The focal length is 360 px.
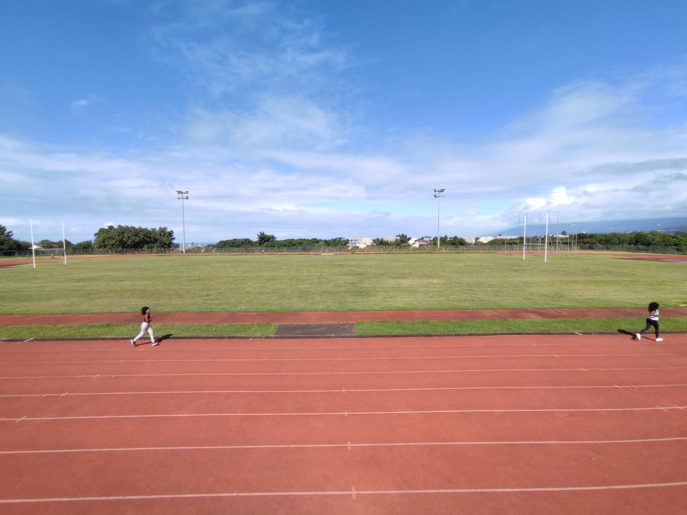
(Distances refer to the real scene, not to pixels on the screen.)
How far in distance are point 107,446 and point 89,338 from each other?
26.1 feet

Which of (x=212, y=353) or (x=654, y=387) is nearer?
(x=654, y=387)

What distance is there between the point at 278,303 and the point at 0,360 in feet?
34.8

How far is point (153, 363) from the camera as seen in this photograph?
1034 cm

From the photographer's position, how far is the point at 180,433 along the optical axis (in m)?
6.66

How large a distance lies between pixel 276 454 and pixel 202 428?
170 cm

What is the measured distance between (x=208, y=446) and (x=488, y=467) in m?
4.66

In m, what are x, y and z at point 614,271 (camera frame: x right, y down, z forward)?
(24.39, 1.30, 32.50)

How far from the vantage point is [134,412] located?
752 centimetres

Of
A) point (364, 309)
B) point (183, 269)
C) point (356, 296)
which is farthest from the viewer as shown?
point (183, 269)

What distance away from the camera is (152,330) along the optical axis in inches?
498

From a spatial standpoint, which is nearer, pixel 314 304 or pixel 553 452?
pixel 553 452

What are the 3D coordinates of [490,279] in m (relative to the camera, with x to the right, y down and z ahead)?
(11.42, 1.69, 28.03)

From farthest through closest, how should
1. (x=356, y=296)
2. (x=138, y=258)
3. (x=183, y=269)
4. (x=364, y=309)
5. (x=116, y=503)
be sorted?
(x=138, y=258) > (x=183, y=269) > (x=356, y=296) > (x=364, y=309) > (x=116, y=503)

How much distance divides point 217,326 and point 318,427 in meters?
8.50

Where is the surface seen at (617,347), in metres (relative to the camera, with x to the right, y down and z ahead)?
(8.63, 2.84, 11.39)

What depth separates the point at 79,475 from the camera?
560 cm

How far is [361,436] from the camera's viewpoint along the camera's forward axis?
21.5ft

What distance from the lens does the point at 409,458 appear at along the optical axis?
5.93 meters

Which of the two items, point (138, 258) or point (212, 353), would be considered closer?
point (212, 353)

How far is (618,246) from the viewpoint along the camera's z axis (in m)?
75.9

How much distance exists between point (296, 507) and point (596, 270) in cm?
3779

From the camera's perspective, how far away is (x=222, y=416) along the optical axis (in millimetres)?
7312
